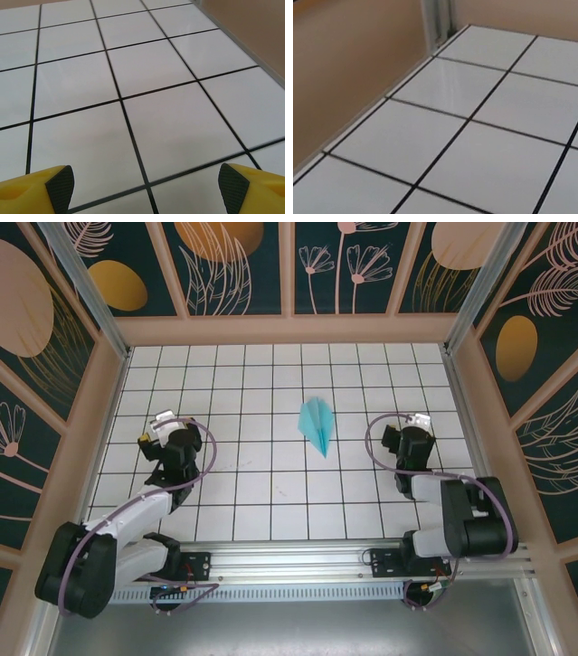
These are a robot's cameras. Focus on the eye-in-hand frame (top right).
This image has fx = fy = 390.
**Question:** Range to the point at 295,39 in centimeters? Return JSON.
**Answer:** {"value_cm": 38.7}

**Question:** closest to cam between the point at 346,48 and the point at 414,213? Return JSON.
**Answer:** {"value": "point at 414,213"}

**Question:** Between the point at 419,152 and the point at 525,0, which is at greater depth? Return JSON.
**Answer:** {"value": "point at 525,0"}

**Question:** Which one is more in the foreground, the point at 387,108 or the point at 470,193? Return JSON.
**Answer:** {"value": "point at 470,193"}

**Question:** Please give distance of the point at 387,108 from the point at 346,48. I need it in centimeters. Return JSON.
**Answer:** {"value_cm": 8.5}

